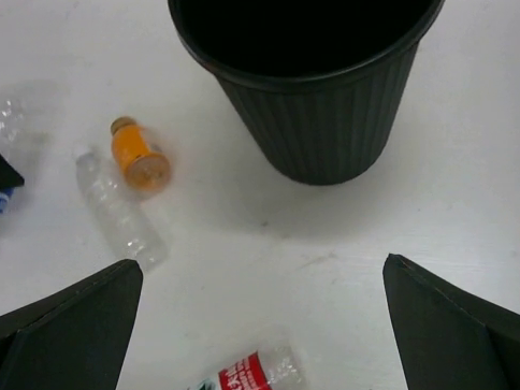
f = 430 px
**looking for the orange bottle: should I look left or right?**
left

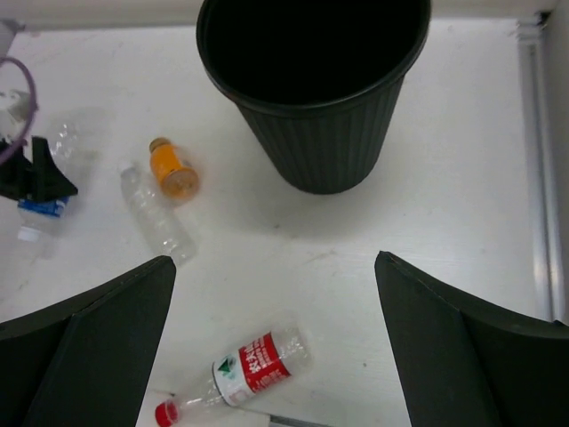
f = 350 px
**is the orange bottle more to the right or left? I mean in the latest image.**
left

